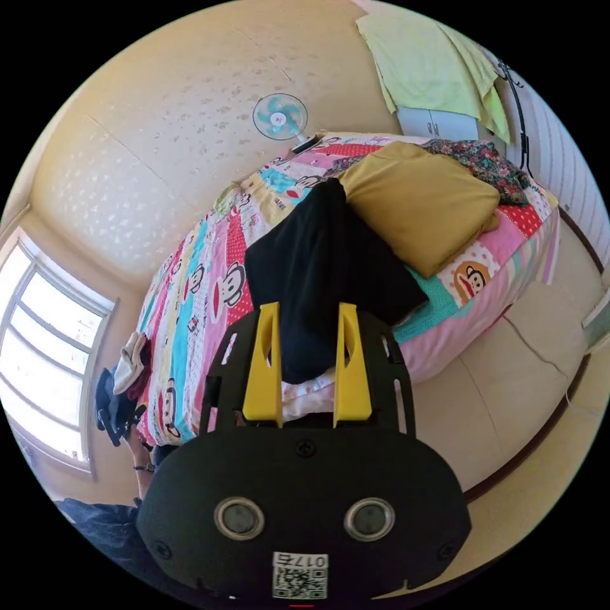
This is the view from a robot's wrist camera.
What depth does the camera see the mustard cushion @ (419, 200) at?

Roughly 0.260 metres from the viewpoint.

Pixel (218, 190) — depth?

Estimated at 1.303 metres.

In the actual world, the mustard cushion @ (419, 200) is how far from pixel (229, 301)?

roughly 0.564 metres

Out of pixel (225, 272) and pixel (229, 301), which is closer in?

Pixel (229, 301), it seems.

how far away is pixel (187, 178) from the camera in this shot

The depth is 1.099 metres.

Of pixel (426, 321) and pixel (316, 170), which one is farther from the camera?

It would be pixel (316, 170).

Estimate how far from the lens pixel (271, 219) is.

It's 0.637 metres away.

